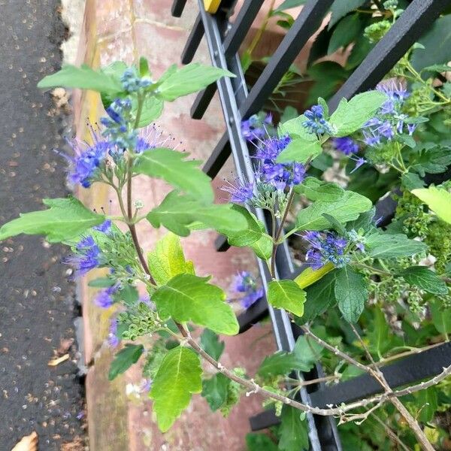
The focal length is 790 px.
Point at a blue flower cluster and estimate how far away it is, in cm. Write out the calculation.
Position in the image: (267, 173)
Opposite edges: (232, 201), (290, 141)
Size in the image = sqrt((290 - 232)**2 + (201 - 141)**2) = 83 px
True size ~ 5.0 cm
Depth = focal length * true size / size in the image = 790 * 5.0 / 83 = 47.6 cm
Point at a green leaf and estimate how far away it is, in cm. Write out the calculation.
Position in the image: (194, 213)
Opposite edges: (149, 212), (245, 219)
Size in the image = sqrt((245 - 149)**2 + (219 - 212)**2) = 96 px
True size ~ 4.7 cm
Depth = focal length * true size / size in the image = 790 * 4.7 / 96 = 38.7 cm
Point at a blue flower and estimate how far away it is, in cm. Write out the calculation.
Position in the image: (86, 159)
Opposite edges: (73, 183), (98, 137)
Size in the image = sqrt((98 - 73)**2 + (183 - 137)**2) = 52 px
True size ~ 2.6 cm
Depth = focal length * true size / size in the image = 790 * 2.6 / 52 = 39.5 cm
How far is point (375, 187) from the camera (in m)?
0.673
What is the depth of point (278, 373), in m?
0.613
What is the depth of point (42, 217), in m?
0.382
